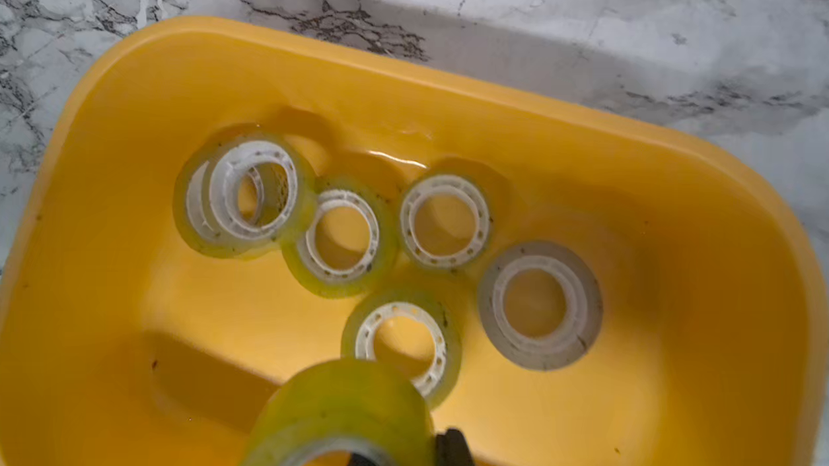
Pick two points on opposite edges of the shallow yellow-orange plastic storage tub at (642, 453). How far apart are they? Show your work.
Actual size ≈ 24.9 cm
Edges: (5, 269), (811, 452)
Size in the image = √((811 - 5)² + (452 - 269)²) = 827 px
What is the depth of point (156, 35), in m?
0.15
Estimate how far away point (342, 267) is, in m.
0.20
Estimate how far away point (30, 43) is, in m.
0.24
